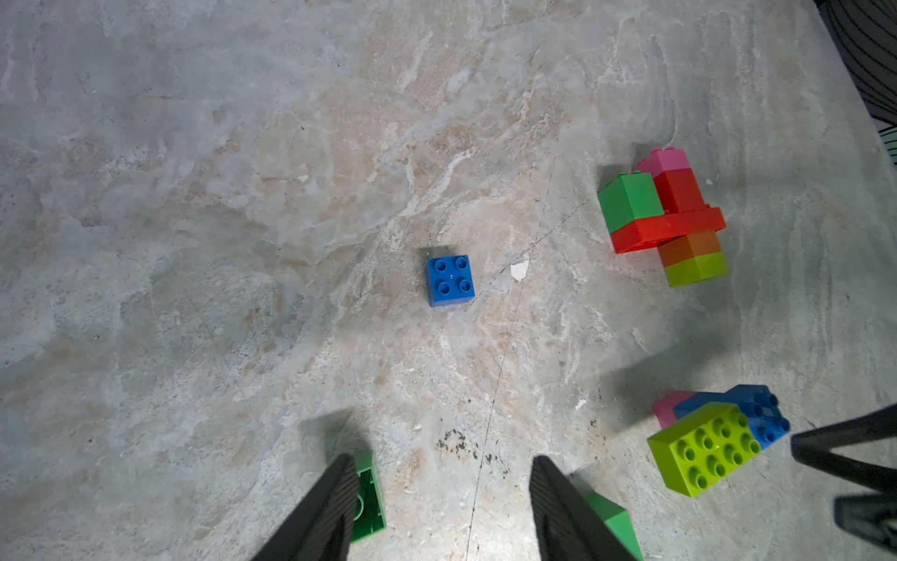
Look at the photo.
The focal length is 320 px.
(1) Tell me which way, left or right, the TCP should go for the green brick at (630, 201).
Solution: right
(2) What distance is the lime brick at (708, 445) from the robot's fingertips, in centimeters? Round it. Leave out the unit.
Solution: 22
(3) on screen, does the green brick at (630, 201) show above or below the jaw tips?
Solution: above
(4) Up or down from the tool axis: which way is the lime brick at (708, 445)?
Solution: down
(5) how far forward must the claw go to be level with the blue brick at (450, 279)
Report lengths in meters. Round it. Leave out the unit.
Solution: 0.15
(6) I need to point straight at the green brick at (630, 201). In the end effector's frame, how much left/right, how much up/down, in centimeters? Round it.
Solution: 16 to the right, then 3 up
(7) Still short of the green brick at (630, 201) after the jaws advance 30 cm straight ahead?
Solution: no
